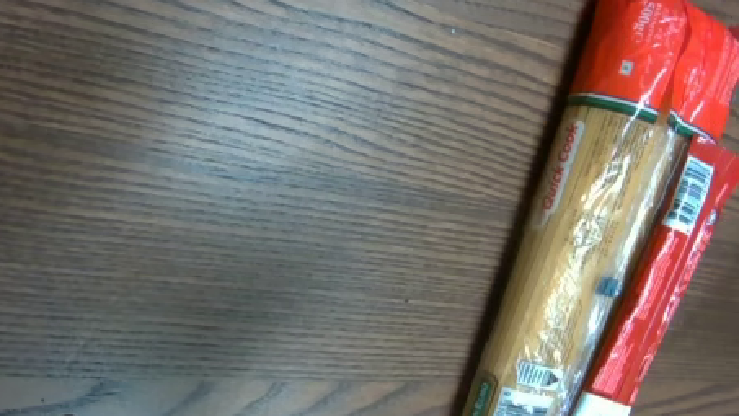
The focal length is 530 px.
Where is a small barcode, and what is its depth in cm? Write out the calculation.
Position in the image: (692, 191)
Opposite edges: (676, 229), (702, 162)
Size in pixels = sqrt((702 - 676)**2 + (229 - 162)**2) = 72 px
Real size ~ 3.2 cm
Depth = focal length * real size / size in pixels = 530 * 3.2 / 72 = 23.6 cm
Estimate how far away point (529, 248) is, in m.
0.243
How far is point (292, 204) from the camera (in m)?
0.214
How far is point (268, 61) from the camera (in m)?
0.198
